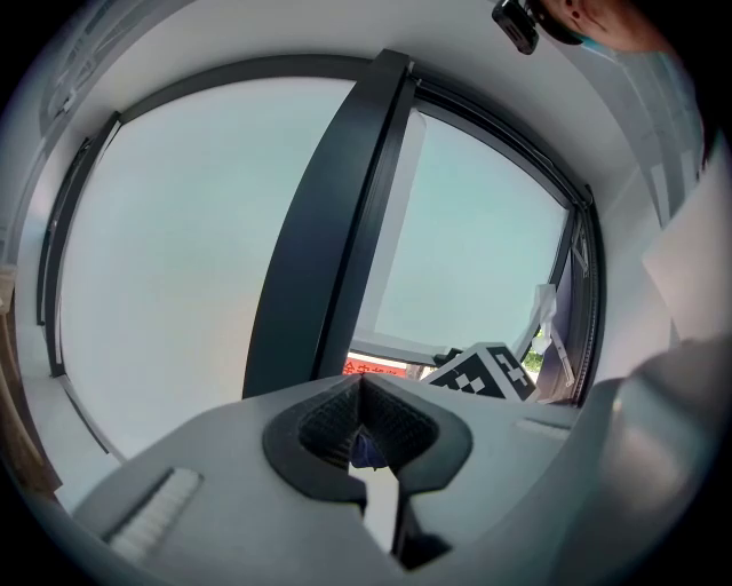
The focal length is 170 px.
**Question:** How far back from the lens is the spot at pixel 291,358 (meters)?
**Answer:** I'd say 0.173 meters.

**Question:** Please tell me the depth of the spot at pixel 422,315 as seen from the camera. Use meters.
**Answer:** The depth is 0.529 meters.

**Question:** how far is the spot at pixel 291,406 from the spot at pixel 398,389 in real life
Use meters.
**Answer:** Roughly 0.054 meters in a straight line.

